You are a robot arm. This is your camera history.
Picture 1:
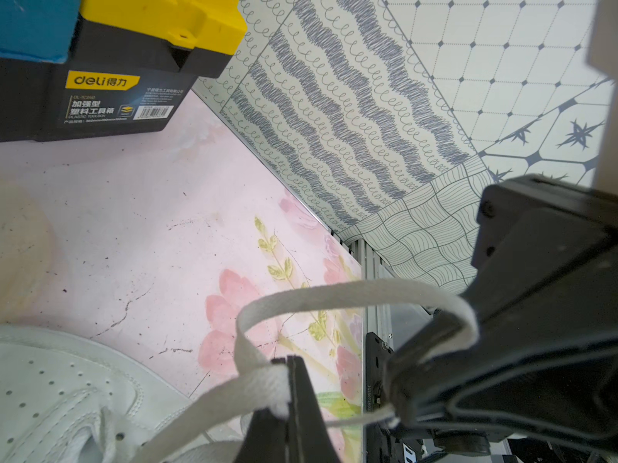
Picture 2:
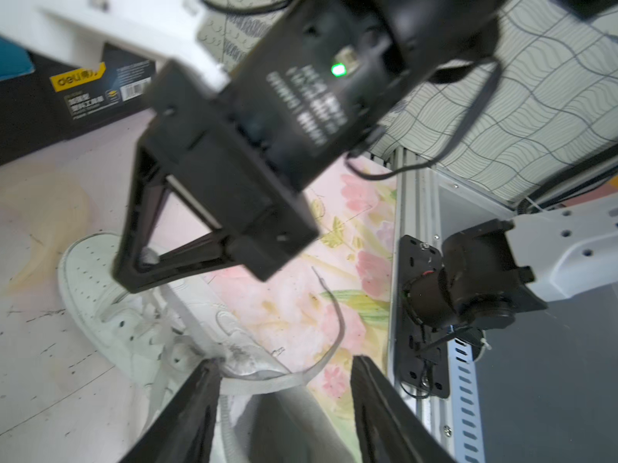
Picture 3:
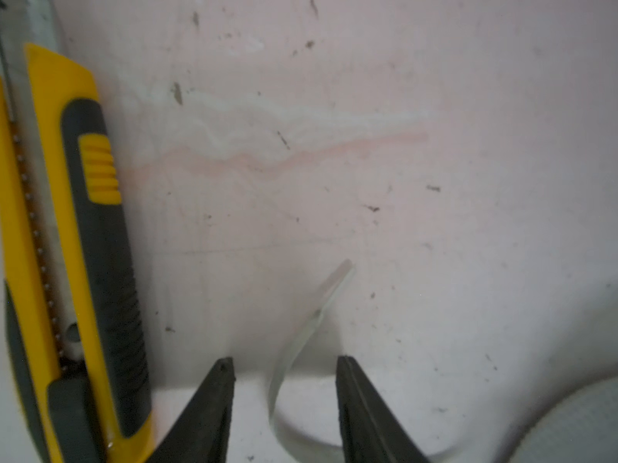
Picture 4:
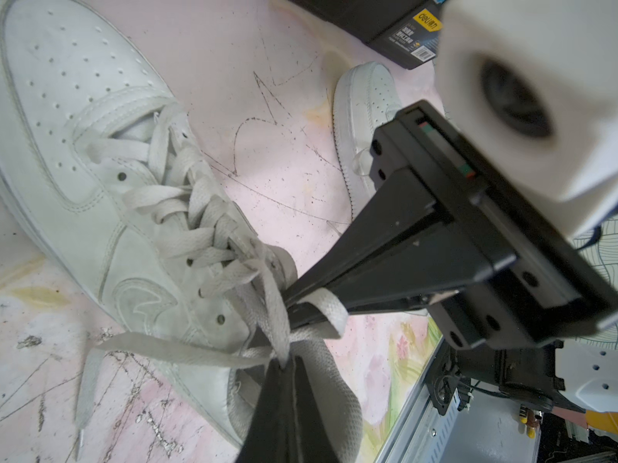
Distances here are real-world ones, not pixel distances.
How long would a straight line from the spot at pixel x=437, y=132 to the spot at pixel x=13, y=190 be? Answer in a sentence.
Going straight from the spot at pixel x=437, y=132 to the spot at pixel x=13, y=190 covers 20.0 centimetres.
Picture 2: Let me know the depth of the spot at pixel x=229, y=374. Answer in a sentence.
The camera is separated from the spot at pixel x=229, y=374 by 16.5 centimetres.
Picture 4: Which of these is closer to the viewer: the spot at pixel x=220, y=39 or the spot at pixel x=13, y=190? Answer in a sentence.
Looking at the spot at pixel x=220, y=39 and the spot at pixel x=13, y=190, the camera sits closer to the spot at pixel x=13, y=190.
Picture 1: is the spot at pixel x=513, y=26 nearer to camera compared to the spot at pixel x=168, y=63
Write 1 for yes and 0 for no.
0
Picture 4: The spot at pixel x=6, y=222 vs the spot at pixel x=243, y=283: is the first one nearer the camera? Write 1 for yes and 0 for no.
0
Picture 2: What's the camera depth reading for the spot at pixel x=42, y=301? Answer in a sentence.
From the look of it, the spot at pixel x=42, y=301 is 21.8 centimetres from the camera.
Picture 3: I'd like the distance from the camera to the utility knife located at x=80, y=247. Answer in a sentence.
Relative to the camera, the utility knife located at x=80, y=247 sits at a depth of 6.6 centimetres.
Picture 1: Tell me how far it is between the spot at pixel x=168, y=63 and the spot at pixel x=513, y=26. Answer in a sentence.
Measured point to point, the spot at pixel x=168, y=63 and the spot at pixel x=513, y=26 are 42.5 centimetres apart.
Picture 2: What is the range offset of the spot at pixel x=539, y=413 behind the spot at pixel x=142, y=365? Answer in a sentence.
Depth-wise, the spot at pixel x=539, y=413 exceeds the spot at pixel x=142, y=365 by 20.7 centimetres.
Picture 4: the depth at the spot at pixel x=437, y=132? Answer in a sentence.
The camera sees the spot at pixel x=437, y=132 at a depth of 11.6 centimetres.
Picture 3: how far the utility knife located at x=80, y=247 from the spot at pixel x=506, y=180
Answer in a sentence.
The spot at pixel x=506, y=180 lies at a distance from the utility knife located at x=80, y=247 of about 13.9 centimetres.
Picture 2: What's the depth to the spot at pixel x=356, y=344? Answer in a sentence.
The picture puts the spot at pixel x=356, y=344 at a depth of 32.6 centimetres.
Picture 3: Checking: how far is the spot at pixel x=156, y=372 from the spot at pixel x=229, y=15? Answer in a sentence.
In the real scene, the spot at pixel x=156, y=372 and the spot at pixel x=229, y=15 are separated by 11.5 centimetres, point to point.
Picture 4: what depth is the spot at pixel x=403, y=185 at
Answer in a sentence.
The spot at pixel x=403, y=185 appears at a camera distance of 10.9 centimetres.
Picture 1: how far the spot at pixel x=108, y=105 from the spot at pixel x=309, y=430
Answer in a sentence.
Between the spot at pixel x=108, y=105 and the spot at pixel x=309, y=430, the distance is 27.1 centimetres.
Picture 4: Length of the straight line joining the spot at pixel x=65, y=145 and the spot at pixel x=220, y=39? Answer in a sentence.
The distance separating the spot at pixel x=65, y=145 and the spot at pixel x=220, y=39 is roughly 17.1 centimetres.
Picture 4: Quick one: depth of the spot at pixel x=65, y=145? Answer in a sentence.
The camera is separated from the spot at pixel x=65, y=145 by 11.2 centimetres.
